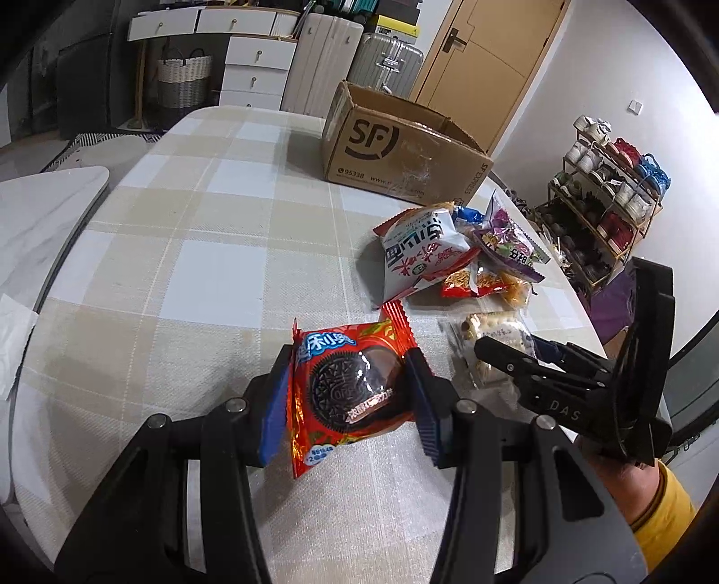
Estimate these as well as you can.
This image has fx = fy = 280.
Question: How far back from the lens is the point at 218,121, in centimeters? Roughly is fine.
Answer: about 39 centimeters

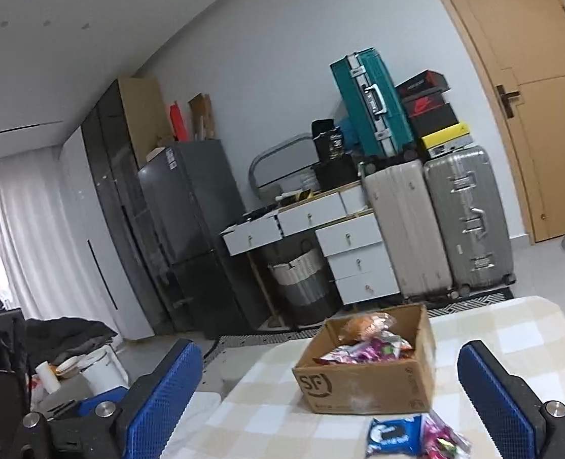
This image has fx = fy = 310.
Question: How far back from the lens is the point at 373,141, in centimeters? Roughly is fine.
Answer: about 169 centimeters

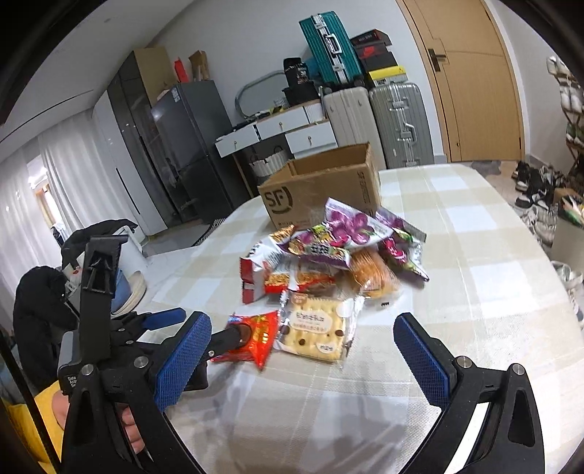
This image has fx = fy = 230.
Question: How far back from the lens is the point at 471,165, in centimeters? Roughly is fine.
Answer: about 164 centimeters

